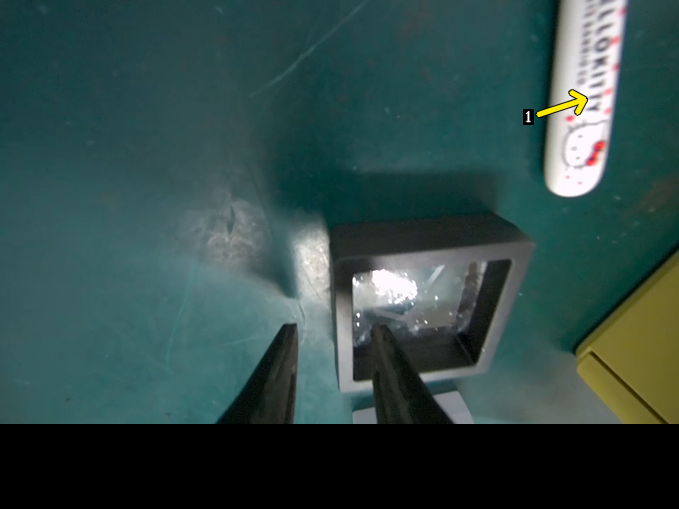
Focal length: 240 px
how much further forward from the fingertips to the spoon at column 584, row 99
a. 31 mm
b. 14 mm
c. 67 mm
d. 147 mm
b.
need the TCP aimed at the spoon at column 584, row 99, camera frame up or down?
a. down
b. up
b.
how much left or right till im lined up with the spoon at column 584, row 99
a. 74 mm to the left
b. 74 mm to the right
b.
